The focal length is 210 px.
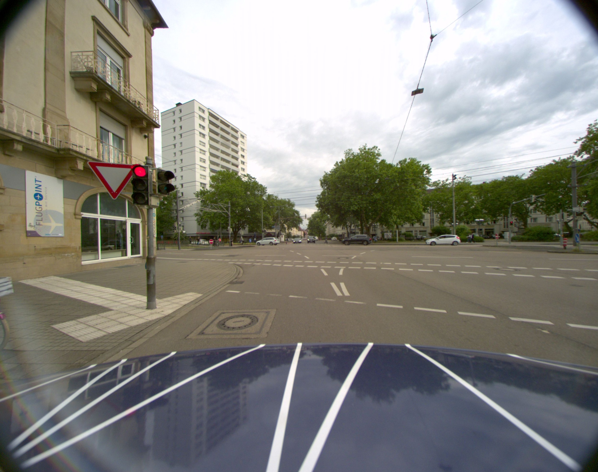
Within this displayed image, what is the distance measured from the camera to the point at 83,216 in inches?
358

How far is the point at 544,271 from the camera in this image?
8.49 m

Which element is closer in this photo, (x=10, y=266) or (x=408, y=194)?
(x=10, y=266)

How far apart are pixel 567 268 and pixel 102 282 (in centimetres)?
1862

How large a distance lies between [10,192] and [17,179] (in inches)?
18.3

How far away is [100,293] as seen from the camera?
6.16 meters

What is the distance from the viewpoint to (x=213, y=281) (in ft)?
26.9

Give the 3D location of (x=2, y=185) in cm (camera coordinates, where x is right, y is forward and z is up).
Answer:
(-905, 638, 162)

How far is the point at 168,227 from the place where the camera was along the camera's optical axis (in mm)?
64953

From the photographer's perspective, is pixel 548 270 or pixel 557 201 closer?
pixel 548 270

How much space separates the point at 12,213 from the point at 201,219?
197 ft

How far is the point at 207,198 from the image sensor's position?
2278 inches

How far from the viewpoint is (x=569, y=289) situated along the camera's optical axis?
5941 mm

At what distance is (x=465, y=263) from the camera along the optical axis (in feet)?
36.8

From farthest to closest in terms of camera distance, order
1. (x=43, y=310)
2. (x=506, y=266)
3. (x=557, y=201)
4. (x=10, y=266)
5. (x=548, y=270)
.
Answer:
(x=557, y=201) > (x=506, y=266) > (x=548, y=270) > (x=10, y=266) > (x=43, y=310)

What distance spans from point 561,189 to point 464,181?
58.0ft

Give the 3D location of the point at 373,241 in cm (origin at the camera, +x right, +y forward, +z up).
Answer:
(1095, 3149, -48)

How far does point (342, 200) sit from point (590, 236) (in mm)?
35113

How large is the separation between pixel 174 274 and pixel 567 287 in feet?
45.3

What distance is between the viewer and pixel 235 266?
1244 cm

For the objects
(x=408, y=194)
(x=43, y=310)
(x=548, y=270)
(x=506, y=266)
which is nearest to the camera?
(x=43, y=310)

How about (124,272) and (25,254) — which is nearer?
(25,254)

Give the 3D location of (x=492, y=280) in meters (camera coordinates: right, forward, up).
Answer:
(6.52, 7.11, -1.43)
